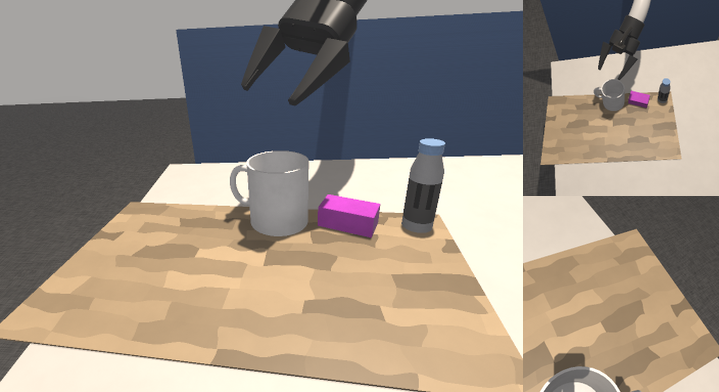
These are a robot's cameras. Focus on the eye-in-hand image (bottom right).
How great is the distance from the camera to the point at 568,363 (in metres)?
0.304

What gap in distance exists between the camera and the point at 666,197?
1.664m

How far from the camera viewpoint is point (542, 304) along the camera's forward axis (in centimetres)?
34.1

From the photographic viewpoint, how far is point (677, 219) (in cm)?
158.1

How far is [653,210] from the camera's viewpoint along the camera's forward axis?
5.114ft

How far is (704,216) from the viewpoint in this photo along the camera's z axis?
5.473 feet

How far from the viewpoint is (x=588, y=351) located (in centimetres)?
32.2

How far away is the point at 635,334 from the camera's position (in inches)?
14.16

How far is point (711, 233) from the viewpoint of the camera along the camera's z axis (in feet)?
5.233
